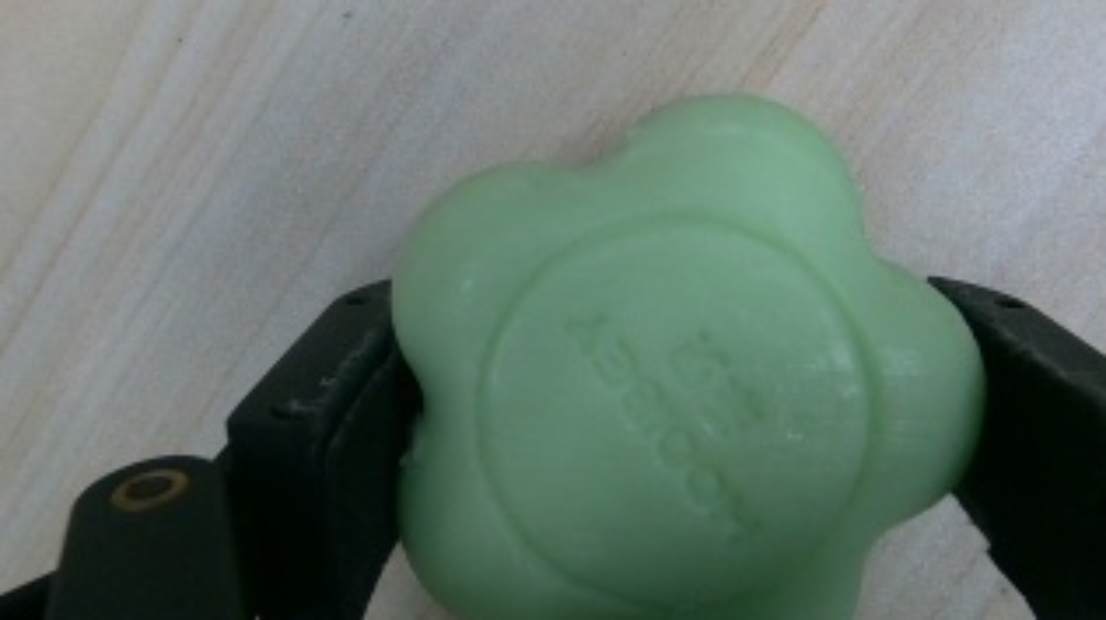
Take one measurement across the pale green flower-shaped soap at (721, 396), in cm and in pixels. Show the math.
True size: about 5.7 cm
Edge pixels: (425, 406), (981, 389)
Apparent size = sqrt((981 - 425)^2 + (406 - 389)^2) = 556 px
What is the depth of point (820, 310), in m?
0.07
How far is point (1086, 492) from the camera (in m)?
0.07
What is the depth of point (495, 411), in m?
0.07
